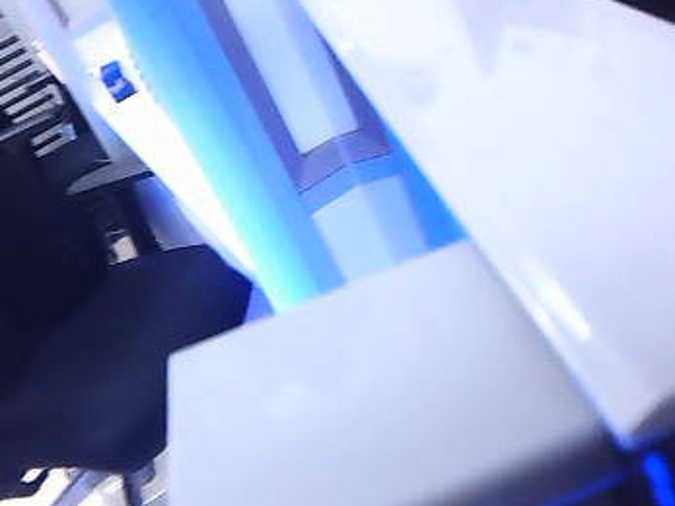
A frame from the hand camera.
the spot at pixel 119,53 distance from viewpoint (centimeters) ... 146.0
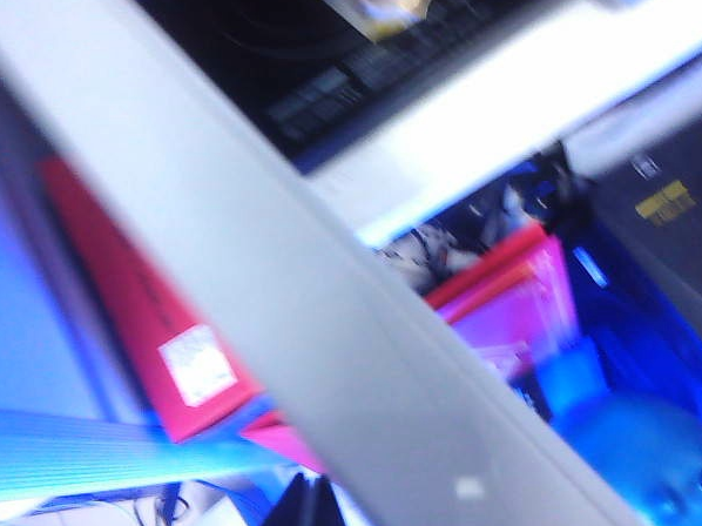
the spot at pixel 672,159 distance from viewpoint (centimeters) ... 65.6
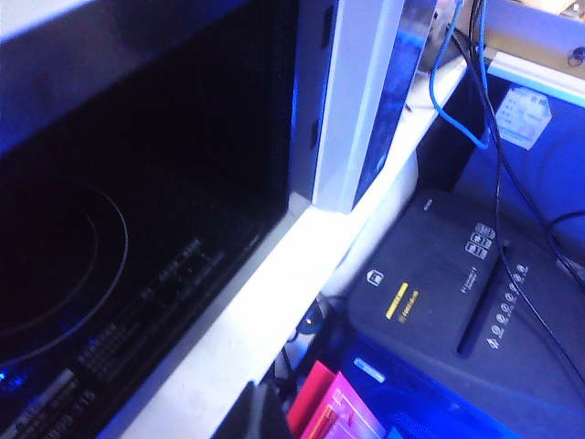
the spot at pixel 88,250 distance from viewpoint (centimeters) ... 30.5
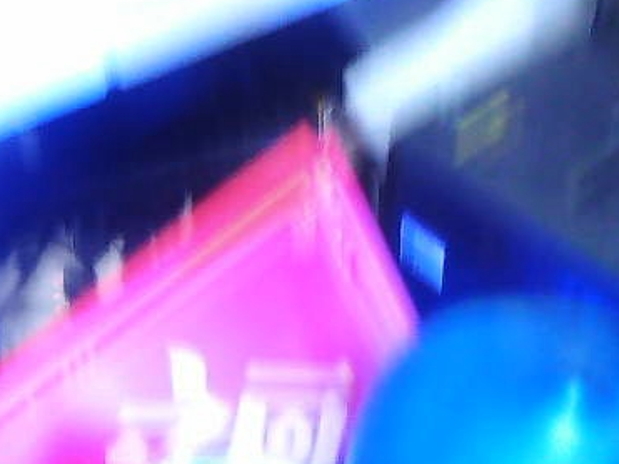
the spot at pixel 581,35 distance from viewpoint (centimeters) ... 77.3
